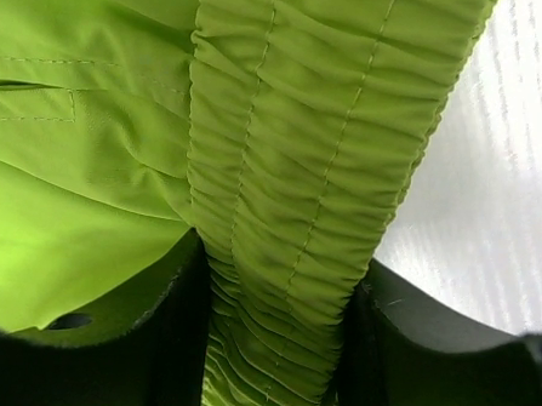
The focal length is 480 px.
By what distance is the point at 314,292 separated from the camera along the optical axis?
0.101 metres

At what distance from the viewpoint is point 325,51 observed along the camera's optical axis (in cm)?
8.4

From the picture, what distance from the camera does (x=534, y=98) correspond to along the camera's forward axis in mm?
133

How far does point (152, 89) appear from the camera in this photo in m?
0.123

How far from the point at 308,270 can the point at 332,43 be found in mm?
47

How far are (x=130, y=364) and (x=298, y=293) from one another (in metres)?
0.047

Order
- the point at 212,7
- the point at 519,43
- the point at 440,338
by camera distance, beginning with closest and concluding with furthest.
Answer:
1. the point at 440,338
2. the point at 212,7
3. the point at 519,43

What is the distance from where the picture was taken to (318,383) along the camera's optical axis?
112 millimetres

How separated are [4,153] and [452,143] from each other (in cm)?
14.0

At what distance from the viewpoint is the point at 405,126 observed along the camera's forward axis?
85 millimetres

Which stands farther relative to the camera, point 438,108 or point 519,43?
point 519,43

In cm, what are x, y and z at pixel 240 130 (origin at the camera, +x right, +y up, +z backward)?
(-0.7, 1.5, -9.7)

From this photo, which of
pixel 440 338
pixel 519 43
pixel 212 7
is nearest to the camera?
pixel 440 338

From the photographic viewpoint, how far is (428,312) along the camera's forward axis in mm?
80

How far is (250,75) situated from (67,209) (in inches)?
3.63

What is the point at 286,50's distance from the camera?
8.7cm

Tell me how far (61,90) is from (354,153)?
0.090 metres

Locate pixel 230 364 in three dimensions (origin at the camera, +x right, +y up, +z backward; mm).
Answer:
(-11, -43, -121)

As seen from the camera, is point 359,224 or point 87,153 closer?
point 359,224

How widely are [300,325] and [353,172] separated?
0.040 m

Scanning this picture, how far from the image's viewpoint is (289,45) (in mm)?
86

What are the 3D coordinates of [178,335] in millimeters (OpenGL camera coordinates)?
(-18, -26, -89)

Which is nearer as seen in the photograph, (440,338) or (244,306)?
(440,338)
